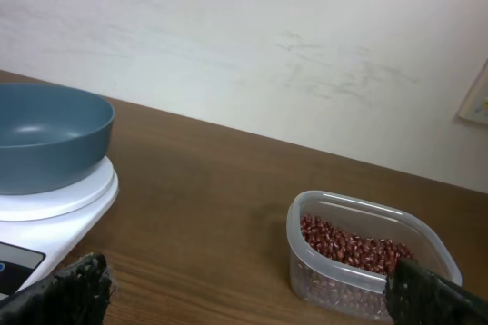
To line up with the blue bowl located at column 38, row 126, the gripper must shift left.
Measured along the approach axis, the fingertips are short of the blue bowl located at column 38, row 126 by two hundred eighty-one millimetres.
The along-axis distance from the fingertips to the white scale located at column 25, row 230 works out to one hundred forty-five millimetres.
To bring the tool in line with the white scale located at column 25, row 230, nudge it left.
